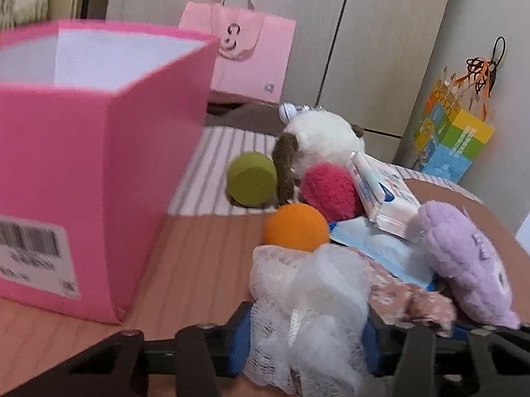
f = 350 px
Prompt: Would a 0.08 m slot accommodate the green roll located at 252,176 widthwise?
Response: yes

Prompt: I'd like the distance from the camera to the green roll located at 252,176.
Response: about 0.247 m

